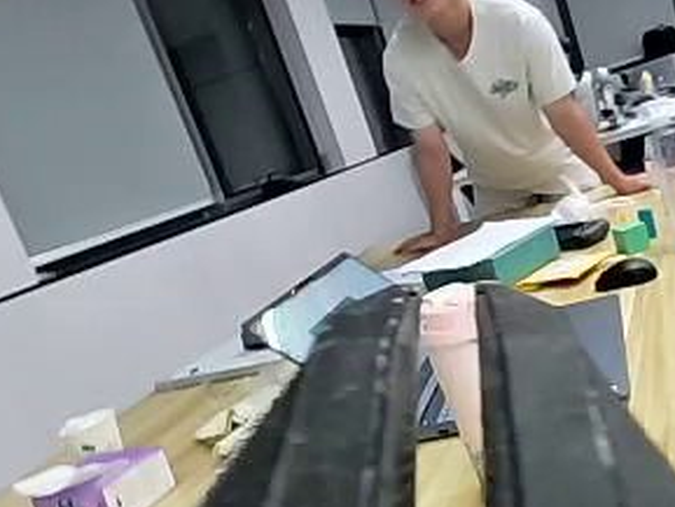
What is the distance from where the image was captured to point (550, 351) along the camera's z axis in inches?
2.96

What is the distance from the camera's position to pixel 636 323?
2.934 feet

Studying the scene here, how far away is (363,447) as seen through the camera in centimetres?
6.7

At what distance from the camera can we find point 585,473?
0.198 ft

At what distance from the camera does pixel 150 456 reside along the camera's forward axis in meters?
0.925

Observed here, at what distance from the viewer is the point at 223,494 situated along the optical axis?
66 millimetres

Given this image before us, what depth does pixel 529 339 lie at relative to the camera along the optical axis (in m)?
0.078
